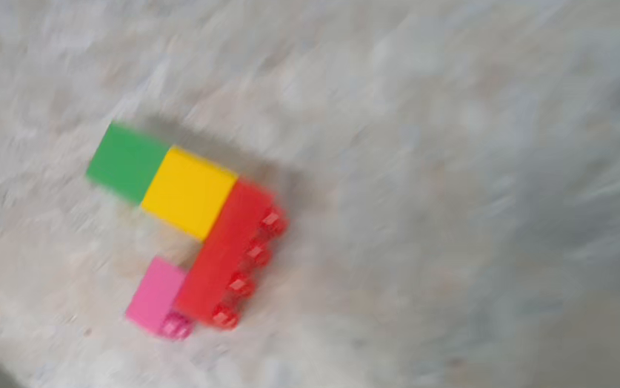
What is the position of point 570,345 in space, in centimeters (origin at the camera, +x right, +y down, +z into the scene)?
(9.6, 5.7, 23.9)

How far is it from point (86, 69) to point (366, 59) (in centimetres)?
16.8

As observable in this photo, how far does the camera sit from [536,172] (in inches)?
10.21

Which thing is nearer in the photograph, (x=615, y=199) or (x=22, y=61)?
(x=615, y=199)

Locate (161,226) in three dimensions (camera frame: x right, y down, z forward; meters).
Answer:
(-0.082, 0.017, 0.268)

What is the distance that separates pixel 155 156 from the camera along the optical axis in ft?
0.799

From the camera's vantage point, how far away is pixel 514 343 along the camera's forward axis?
0.787 ft

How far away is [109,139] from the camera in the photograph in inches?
9.82

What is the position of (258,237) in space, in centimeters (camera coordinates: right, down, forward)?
(-2.5, 1.8, 23.1)

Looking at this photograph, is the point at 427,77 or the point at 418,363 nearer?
the point at 418,363

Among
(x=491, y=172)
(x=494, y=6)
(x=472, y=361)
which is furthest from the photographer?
(x=494, y=6)

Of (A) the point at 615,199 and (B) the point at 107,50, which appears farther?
(B) the point at 107,50

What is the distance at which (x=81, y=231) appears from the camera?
272mm

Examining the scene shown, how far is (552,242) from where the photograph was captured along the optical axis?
250 mm

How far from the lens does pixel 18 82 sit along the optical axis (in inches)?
12.13

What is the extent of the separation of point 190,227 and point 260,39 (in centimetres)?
11.6

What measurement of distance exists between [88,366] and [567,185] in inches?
9.31

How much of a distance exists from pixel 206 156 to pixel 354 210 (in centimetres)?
8.2

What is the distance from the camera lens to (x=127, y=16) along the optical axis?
0.310 m

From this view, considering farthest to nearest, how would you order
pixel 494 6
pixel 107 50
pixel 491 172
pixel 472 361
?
pixel 107 50, pixel 494 6, pixel 491 172, pixel 472 361

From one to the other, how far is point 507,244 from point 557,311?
0.099 feet

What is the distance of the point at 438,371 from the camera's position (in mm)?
238
